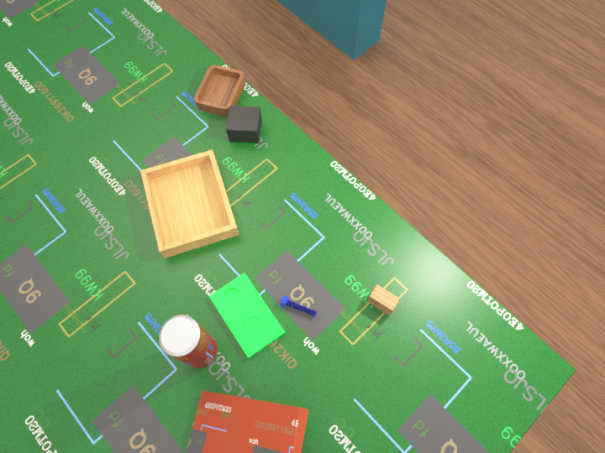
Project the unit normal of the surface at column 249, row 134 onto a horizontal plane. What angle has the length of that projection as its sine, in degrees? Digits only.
88
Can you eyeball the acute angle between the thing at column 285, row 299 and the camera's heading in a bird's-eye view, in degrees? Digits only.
66
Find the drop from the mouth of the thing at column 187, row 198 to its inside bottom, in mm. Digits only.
23
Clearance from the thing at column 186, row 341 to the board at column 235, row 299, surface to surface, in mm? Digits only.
27
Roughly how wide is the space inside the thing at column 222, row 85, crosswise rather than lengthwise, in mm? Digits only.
60
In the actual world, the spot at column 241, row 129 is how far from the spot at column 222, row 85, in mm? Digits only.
139
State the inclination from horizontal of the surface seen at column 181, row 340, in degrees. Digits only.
0
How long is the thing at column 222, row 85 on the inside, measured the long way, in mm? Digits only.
82
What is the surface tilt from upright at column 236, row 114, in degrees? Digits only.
90
